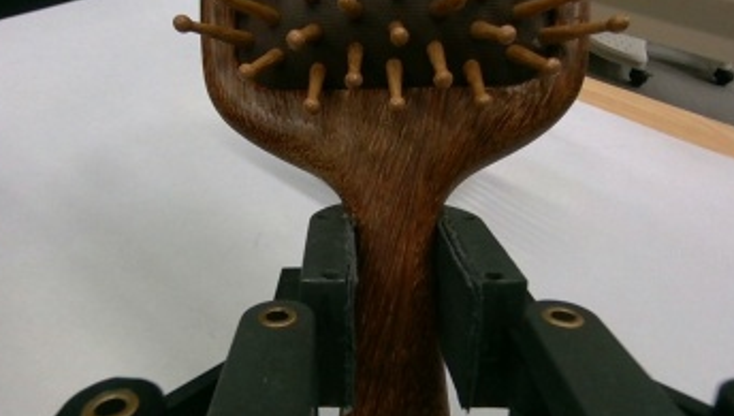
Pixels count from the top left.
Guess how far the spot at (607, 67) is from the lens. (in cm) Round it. approx. 176 cm
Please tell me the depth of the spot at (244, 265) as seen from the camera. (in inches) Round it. approx. 10 in
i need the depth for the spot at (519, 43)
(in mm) approx. 82 mm
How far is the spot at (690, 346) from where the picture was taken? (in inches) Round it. approx. 9 in
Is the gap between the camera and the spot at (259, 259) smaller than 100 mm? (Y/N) N
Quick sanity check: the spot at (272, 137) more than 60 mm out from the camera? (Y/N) Y
